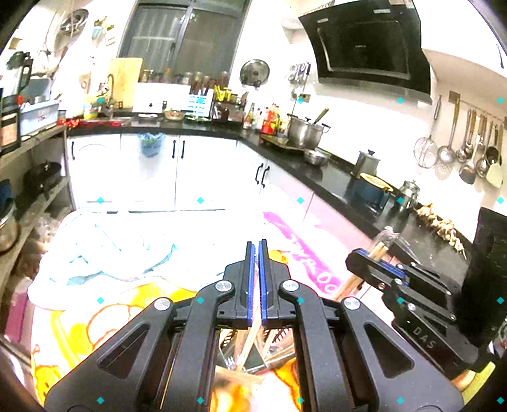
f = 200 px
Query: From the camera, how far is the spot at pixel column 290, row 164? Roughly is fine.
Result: 85cm
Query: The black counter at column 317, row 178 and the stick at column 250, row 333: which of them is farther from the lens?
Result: the black counter
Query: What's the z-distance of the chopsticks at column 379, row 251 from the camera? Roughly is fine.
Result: 13cm
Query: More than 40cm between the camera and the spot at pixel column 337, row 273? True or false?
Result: true
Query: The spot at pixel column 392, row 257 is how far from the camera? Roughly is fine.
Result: 44cm
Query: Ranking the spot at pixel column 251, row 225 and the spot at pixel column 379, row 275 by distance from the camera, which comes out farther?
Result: the spot at pixel column 251, row 225
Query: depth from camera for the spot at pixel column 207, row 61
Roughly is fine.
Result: 148cm
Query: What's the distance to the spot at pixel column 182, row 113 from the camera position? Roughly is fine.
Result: 142cm
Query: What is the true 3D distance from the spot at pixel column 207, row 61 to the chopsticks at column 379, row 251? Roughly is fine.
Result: 201cm
